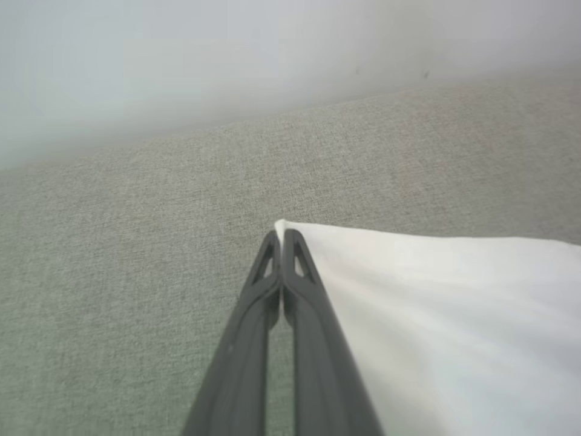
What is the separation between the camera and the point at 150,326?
0.131 metres

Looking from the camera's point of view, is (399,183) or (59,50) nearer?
(399,183)

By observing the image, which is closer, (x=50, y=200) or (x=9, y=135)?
(x=50, y=200)

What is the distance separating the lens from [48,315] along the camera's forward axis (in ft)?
0.454

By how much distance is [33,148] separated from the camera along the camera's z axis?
322 mm

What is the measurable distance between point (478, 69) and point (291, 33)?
24.7 cm

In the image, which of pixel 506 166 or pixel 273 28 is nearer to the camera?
pixel 506 166

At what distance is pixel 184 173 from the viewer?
0.187m

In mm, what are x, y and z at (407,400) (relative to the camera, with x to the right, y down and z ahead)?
(45, 71, 112)

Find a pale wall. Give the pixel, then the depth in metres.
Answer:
(132, 61), 0.274 metres

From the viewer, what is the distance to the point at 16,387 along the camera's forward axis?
0.122 meters

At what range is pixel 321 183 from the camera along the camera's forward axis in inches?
6.84

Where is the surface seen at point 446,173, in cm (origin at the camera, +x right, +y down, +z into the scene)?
(8.9, -2.5, 17.2)

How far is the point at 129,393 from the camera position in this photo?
11.8cm

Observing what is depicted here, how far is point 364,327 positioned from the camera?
0.127 meters

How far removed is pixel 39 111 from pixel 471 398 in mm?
413

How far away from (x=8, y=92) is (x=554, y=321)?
440 millimetres

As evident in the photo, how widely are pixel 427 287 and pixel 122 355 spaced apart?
141 millimetres
